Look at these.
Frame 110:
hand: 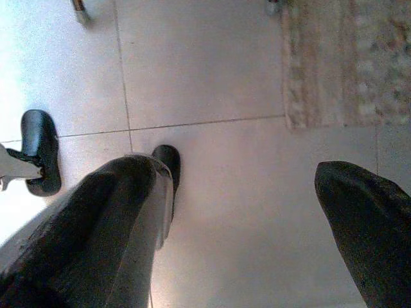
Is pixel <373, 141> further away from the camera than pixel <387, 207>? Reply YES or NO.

YES

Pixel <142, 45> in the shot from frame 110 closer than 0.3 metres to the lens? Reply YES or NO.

NO

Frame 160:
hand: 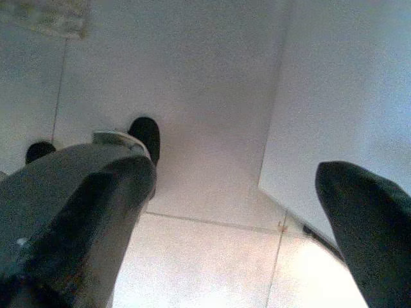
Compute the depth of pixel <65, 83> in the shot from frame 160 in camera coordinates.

0.569 metres or so.

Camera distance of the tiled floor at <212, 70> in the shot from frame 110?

The tiled floor at <212, 70> in the shot from frame 110 sits about 0.592 metres away.

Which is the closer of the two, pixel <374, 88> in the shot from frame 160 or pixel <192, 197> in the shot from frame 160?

That would be pixel <374, 88> in the shot from frame 160.

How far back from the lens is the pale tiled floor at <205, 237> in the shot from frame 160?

The camera is 0.641 metres from the pale tiled floor at <205, 237> in the shot from frame 160.

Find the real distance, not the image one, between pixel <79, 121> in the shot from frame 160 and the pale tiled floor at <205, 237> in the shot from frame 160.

approx 0.405 metres

